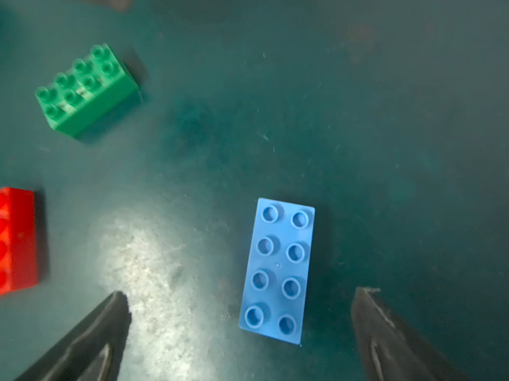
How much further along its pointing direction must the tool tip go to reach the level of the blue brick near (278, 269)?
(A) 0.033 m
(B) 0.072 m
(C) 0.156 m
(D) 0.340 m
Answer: (A) 0.033 m
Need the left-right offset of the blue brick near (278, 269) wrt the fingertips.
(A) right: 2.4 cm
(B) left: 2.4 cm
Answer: (A) right: 2.4 cm
